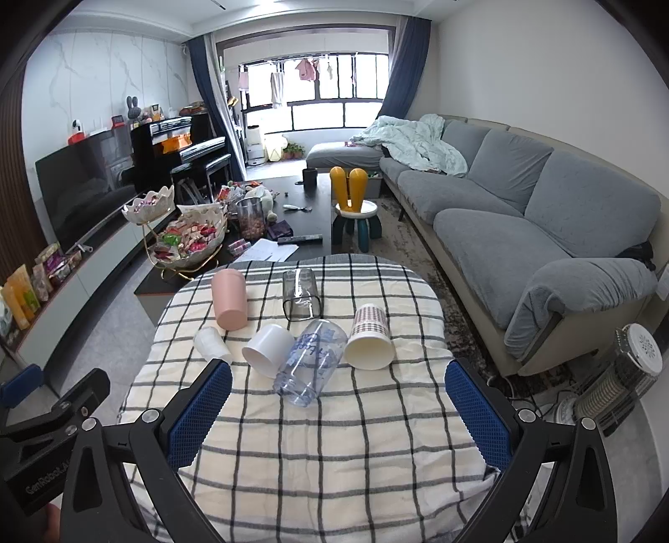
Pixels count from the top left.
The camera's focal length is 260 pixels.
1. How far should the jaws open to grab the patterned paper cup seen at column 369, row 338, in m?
0.065
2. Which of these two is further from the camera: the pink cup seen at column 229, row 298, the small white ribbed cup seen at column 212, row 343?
pink cup
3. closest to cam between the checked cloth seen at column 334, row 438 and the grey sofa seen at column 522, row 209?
checked cloth
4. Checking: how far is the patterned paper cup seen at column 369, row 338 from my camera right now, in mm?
344
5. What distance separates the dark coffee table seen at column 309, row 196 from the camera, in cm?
127.0
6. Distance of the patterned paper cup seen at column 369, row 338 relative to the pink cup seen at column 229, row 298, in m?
0.257
